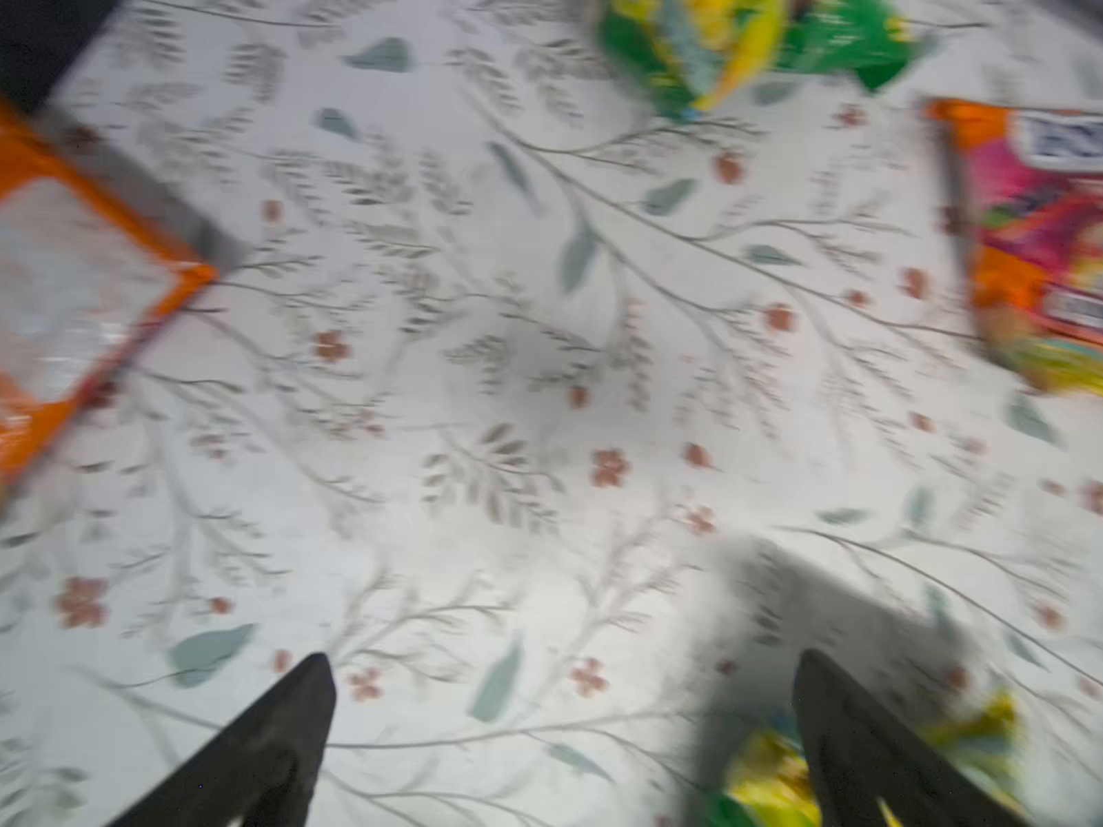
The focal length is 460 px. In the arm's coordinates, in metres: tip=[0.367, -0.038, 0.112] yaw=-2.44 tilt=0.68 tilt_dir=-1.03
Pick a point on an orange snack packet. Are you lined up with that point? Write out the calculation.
Orange snack packet: pixel (40, 280)
Spot straight below the gripper: (532, 594)
Gap right in the image: about -0.185 m
Gap up in the image: about 0.112 m
Image right, in the arm's axes = (cos(yaw), sin(yaw)) = (cos(-2.44), sin(-2.44)) = (-0.764, -0.645)
Image up, in the arm's axes = (-sin(yaw), cos(yaw)) = (0.645, -0.764)
Move = gap right * image right + gap up * image up = -0.185 * (-0.764, -0.645) + 0.112 * (0.645, -0.764) = (0.214, 0.034) m
Goal = tip + move = (0.367, -0.038) + (0.214, 0.034) = (0.581, -0.004) m
Distance to move = sqrt(0.214^2 + 0.034^2) = 0.217 m
Lined up (within 0.02 m)? 0.217 >= 0.02, so no
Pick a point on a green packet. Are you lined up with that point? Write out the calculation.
Green packet: pixel (844, 36)
Spot straight below the gripper: (532, 594)
Gap right in the image: about 0.131 m
Gap up in the image: about 0.218 m
Image right, in the arm's axes = (cos(yaw), sin(yaw)) = (cos(-2.44), sin(-2.44)) = (-0.764, -0.645)
Image up, in the arm's axes = (-sin(yaw), cos(yaw)) = (0.645, -0.764)
Move = gap right * image right + gap up * image up = 0.131 * (-0.764, -0.645) + 0.218 * (0.645, -0.764) = (0.041, -0.251) m
Goal = tip + move = (0.367, -0.038) + (0.041, -0.251) = (0.408, -0.289) m
Distance to move = sqrt(0.041^2 + (-0.251)^2) = 0.254 m
Lined up (within 0.02 m)? 0.254 >= 0.02, so no
